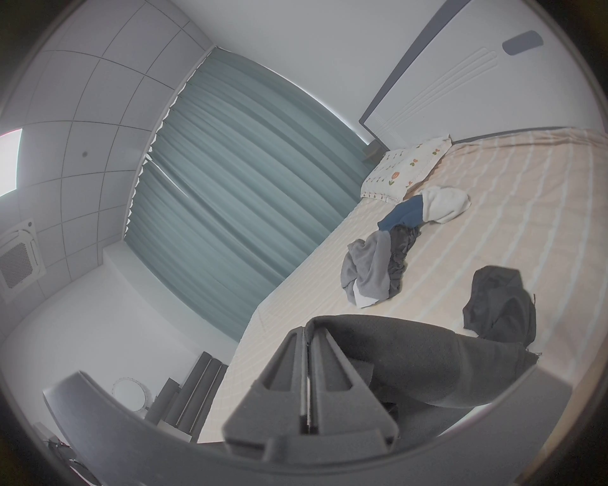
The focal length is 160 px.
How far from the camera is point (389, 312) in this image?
37.9cm

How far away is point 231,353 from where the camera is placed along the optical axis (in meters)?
2.272

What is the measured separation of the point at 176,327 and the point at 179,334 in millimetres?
121

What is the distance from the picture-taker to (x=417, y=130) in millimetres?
668

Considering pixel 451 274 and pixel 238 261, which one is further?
pixel 238 261

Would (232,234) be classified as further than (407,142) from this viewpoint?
Yes

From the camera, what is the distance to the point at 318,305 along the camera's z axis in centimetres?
71.7

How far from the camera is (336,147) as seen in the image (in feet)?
4.747

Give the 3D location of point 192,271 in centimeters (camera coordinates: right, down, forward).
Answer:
(-159.3, 40.5, 205.7)

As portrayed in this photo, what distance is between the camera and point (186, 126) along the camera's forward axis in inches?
55.46

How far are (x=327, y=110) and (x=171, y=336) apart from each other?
11.865 ft

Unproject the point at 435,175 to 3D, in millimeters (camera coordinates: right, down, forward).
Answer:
(587, -299, 570)

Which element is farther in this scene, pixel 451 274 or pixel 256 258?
pixel 256 258

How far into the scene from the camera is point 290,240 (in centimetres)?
178.2

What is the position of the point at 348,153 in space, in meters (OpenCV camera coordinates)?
(0.441, -0.884, 1.458)

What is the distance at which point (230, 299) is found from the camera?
7.060ft

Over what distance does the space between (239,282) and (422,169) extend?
7.046 ft

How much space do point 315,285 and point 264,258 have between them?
3.628 feet

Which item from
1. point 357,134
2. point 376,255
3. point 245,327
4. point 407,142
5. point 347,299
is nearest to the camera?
point 376,255

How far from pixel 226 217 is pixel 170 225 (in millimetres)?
923

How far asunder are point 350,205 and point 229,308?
7.137ft

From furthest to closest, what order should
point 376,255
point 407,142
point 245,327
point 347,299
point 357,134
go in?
1. point 245,327
2. point 357,134
3. point 407,142
4. point 347,299
5. point 376,255

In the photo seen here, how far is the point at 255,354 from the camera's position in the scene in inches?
33.33
